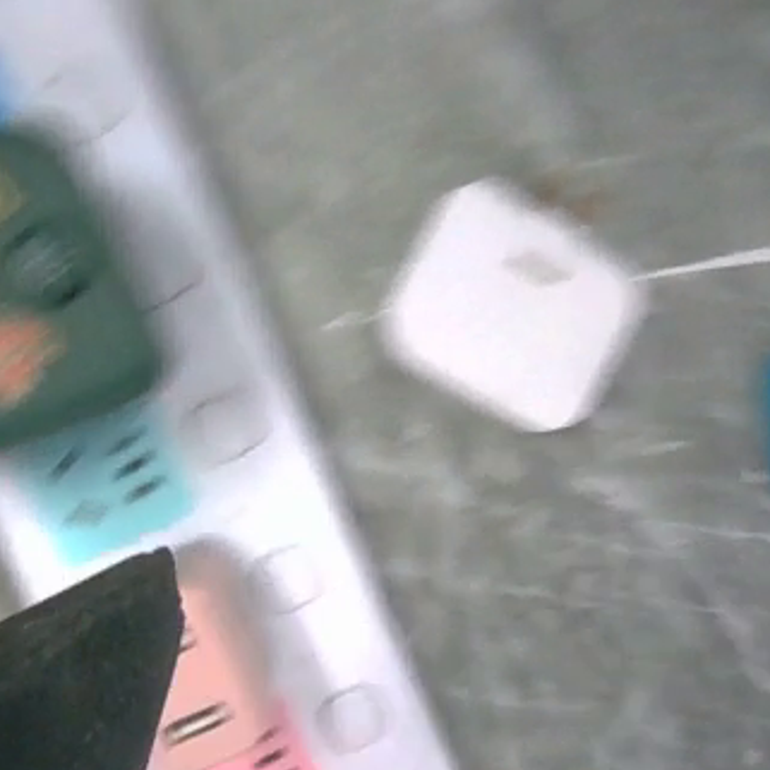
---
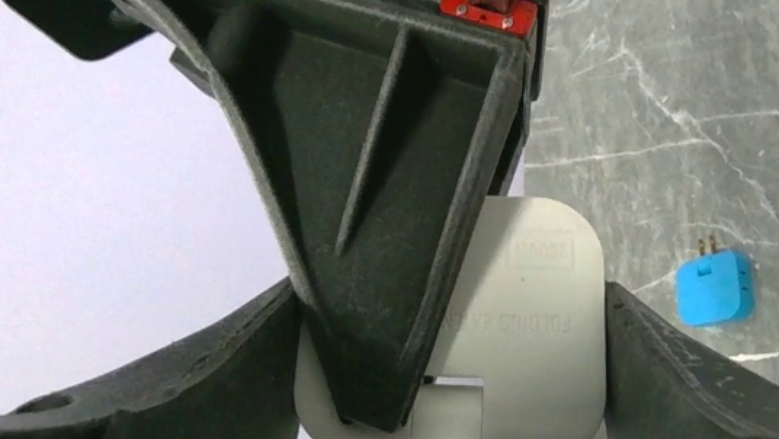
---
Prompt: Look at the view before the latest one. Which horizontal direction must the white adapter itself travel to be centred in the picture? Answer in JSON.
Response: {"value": "left"}

